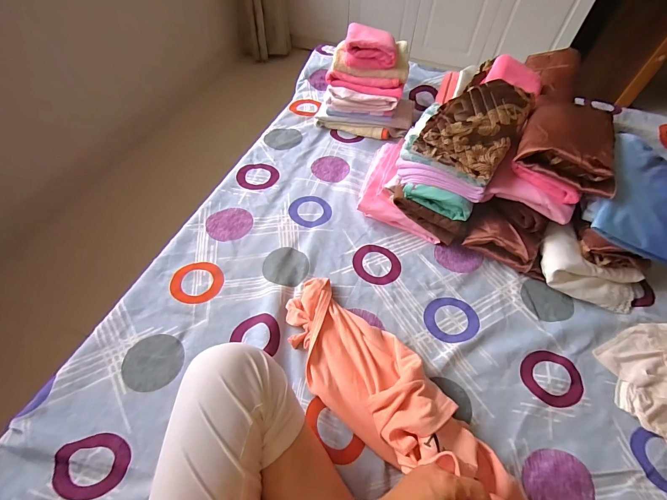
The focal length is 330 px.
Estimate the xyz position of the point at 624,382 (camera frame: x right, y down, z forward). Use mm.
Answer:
(465, 212, 526)

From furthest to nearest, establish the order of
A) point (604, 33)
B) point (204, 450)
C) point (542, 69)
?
point (604, 33) > point (542, 69) > point (204, 450)

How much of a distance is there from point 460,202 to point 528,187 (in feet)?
0.371

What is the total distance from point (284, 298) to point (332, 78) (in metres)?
0.531

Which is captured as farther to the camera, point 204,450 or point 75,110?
point 75,110

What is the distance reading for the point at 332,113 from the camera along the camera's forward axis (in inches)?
33.13

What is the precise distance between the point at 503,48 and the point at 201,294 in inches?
67.14

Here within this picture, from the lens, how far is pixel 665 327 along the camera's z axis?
22.63 inches

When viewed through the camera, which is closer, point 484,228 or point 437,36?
point 484,228

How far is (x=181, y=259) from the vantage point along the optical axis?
65.6cm

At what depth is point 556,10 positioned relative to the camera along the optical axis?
1.348 metres

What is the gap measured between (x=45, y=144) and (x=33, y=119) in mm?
124

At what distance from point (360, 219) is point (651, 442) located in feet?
1.900

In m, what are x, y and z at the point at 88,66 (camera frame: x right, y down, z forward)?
(-0.982, -0.732, 1.319)

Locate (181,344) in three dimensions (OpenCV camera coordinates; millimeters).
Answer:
(-260, 161, 560)

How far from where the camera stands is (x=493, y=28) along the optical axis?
148.1cm

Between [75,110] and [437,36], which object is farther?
[437,36]

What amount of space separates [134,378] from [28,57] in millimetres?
1186

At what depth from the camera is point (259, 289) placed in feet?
2.019

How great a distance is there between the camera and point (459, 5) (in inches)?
57.54

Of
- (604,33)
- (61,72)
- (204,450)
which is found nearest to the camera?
(204,450)

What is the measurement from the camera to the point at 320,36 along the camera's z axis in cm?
177.8

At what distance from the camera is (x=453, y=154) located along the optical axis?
567 millimetres
